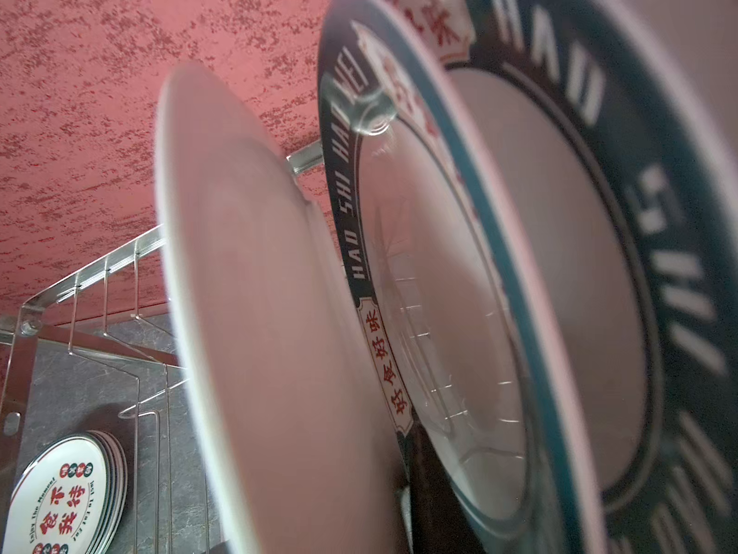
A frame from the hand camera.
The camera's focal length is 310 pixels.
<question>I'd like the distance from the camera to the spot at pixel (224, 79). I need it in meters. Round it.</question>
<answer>0.26 meters</answer>
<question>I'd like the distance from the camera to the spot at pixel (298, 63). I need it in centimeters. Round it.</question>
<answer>26 centimeters</answer>
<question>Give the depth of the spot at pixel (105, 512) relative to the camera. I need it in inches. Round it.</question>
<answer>18 inches</answer>
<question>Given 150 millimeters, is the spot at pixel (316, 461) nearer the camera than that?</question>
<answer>yep</answer>
